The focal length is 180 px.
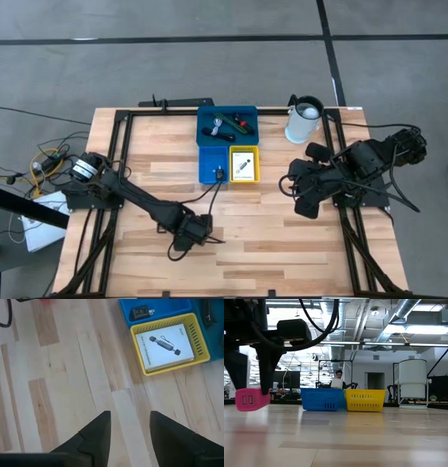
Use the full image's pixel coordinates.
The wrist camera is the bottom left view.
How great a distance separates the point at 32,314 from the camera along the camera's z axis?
0.435 meters

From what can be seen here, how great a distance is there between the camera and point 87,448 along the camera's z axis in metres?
0.061

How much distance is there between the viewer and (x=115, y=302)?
45.4 centimetres

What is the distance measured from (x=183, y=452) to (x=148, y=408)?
0.355 m

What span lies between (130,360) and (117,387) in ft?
0.240

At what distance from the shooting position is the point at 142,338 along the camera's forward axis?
1.323 ft

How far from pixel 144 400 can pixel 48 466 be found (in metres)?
0.392

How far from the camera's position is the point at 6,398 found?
0.398 metres

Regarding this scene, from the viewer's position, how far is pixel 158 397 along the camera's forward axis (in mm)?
419

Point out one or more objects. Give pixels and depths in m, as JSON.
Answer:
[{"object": "white card", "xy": [168, 344], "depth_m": 0.400}]

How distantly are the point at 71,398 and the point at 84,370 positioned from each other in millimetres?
72

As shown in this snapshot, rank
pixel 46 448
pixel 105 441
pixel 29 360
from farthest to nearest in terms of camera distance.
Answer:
1. pixel 29 360
2. pixel 46 448
3. pixel 105 441

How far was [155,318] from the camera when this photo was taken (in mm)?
389

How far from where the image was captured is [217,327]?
0.452 m

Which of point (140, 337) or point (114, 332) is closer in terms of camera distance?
point (140, 337)

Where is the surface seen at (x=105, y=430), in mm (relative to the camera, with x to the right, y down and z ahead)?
(-3, 21, 78)

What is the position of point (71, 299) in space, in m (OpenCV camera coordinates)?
(-0.100, -0.207, 0.448)

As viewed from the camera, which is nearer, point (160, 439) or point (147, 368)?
point (160, 439)
